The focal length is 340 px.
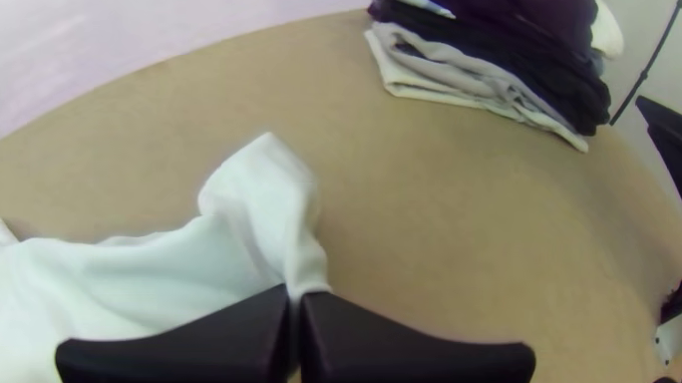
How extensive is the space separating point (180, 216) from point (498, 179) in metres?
0.316

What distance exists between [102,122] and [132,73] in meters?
0.097

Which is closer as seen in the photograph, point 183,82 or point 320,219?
point 320,219

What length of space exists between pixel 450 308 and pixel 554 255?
0.142m

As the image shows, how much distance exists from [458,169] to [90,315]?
351 mm

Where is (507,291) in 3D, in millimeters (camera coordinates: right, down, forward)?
(148, 85, 268)

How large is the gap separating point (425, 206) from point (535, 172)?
0.558ft

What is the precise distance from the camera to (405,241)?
28.4cm

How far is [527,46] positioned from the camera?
361mm

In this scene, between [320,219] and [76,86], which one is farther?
[76,86]

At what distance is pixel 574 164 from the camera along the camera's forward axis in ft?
1.277

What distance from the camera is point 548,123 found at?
0.394 m

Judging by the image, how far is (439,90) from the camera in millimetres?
394

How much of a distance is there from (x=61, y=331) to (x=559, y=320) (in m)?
0.412

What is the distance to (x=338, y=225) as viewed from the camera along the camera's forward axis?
28.3cm

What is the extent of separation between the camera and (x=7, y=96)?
329 mm

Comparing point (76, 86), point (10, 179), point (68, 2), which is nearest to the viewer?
point (10, 179)

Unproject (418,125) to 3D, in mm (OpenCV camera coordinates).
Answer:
(87, -74, 374)

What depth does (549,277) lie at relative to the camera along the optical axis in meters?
0.282

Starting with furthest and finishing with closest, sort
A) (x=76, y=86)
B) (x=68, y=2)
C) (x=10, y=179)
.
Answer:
(x=76, y=86), (x=68, y=2), (x=10, y=179)

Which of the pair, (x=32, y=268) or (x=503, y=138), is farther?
(x=503, y=138)

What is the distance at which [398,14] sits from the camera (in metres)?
0.354

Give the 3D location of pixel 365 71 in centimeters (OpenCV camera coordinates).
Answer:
(3.4, -15.4, 42.3)
